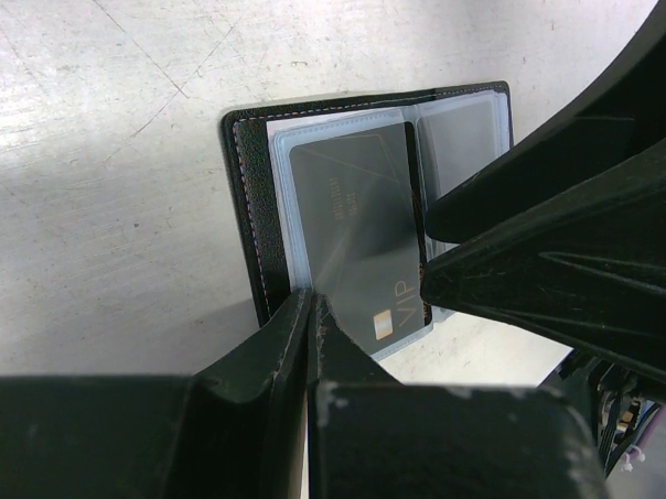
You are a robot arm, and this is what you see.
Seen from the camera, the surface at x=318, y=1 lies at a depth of one hundred forty-seven millimetres.
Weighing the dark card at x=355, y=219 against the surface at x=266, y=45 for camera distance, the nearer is the surface at x=266, y=45.
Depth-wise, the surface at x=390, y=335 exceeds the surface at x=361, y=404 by one hundred forty-six millimetres.
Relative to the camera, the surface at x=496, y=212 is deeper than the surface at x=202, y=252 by thirty-two millimetres.
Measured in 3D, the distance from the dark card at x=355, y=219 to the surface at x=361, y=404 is one hundred thirty millimetres.
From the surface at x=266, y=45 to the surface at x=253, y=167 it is thirty-nine millimetres.
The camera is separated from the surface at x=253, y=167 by one hundred thirty-five millimetres.
